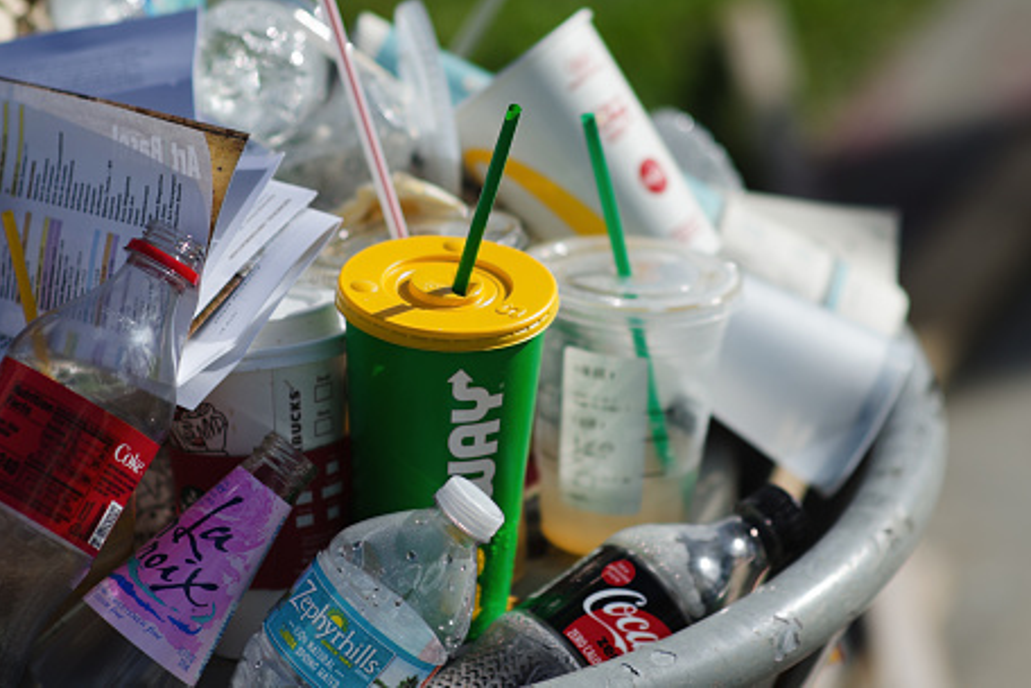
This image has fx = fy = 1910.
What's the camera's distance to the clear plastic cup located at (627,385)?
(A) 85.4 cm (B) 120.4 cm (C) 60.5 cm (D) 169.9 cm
A
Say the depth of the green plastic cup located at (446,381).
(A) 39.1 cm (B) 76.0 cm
B
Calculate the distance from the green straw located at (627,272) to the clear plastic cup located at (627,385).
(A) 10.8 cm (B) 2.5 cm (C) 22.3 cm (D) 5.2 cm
D
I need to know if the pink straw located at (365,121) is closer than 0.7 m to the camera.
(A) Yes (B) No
B
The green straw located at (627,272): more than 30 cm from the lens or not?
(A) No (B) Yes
B
